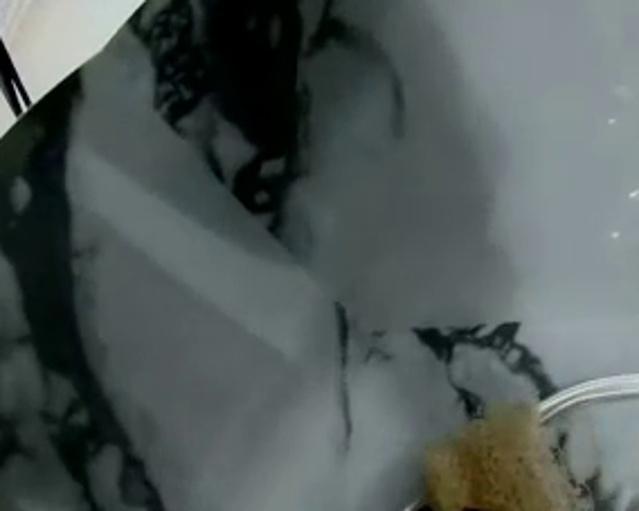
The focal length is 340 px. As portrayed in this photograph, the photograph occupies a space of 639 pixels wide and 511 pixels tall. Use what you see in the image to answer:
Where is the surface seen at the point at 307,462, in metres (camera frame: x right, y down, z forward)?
(-0.010, 0.082, 0.125)

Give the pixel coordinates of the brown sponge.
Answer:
[491, 467]

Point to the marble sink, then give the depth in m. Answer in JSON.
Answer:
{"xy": [622, 100], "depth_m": 0.059}

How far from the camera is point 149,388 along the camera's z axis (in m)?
0.090

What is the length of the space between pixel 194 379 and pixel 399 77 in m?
0.098

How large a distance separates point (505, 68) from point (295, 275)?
108mm

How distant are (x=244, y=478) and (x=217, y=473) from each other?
0.036 ft

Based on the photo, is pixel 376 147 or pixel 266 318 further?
pixel 266 318

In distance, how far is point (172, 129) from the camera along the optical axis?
112 millimetres

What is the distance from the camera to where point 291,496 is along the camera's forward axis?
113mm

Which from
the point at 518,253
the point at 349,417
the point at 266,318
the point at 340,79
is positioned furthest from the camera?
the point at 349,417

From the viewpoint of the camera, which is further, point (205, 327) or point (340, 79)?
point (205, 327)

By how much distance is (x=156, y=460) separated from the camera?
8.4 cm

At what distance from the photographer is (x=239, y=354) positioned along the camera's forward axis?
0.384ft

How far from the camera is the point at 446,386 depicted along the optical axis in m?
0.140

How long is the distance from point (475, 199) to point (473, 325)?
3.10 inches

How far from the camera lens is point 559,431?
9.7cm

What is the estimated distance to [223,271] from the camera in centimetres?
12.1

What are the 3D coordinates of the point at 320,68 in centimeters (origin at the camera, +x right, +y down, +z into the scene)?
(-0.2, -4.6, 8.5)
